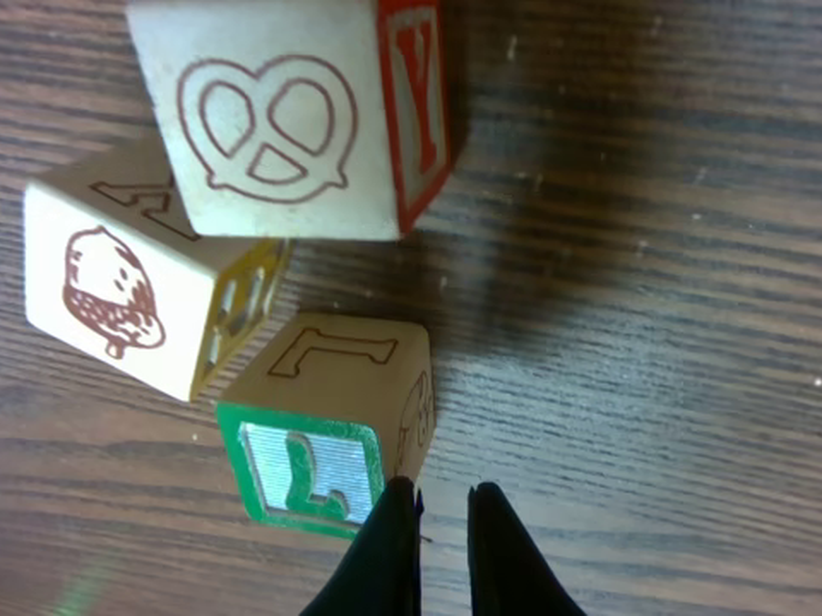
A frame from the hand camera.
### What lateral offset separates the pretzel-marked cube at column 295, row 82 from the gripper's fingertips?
1.8 centimeters left to line up with the pretzel-marked cube at column 295, row 82.

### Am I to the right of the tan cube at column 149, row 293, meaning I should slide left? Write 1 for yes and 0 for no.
1

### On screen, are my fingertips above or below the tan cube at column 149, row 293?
The fingertips appear below the tan cube at column 149, row 293 in the picture.

